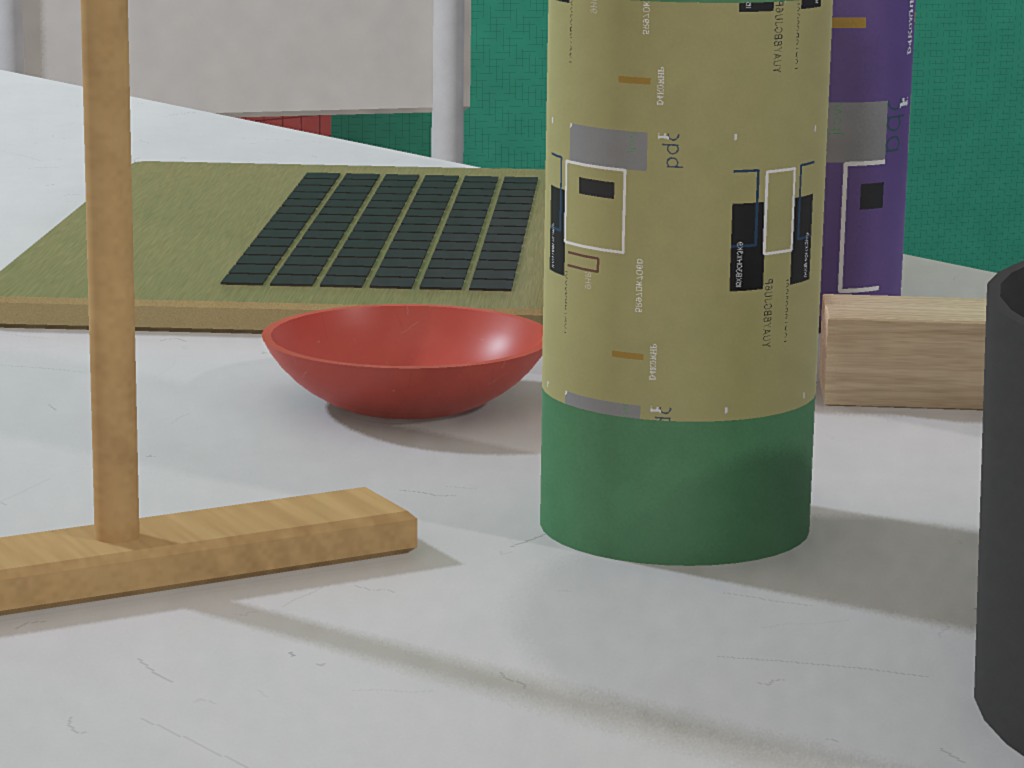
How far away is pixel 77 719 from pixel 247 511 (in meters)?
0.126

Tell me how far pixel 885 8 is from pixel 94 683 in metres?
0.462

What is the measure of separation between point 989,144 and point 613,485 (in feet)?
12.435

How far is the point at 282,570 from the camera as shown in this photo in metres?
0.679

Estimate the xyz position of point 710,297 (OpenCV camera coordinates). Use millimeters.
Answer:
(52, -23, 673)

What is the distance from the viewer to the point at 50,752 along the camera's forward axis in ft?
1.827

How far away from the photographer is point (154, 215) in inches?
44.26

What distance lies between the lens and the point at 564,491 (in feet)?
2.307

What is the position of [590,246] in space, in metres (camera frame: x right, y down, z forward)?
(0.021, -0.036, 0.680)

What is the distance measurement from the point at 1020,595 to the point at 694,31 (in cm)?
18.0

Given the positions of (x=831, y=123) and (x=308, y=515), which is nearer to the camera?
(x=308, y=515)

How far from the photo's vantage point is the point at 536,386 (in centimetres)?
88.2

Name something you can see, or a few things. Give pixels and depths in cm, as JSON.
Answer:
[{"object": "bowl", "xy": [405, 346], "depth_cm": 89.1}]

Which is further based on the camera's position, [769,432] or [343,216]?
[343,216]

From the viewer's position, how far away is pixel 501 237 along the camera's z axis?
1079mm

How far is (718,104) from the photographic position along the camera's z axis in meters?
0.661

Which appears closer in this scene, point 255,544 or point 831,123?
point 255,544

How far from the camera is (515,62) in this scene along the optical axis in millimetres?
4103
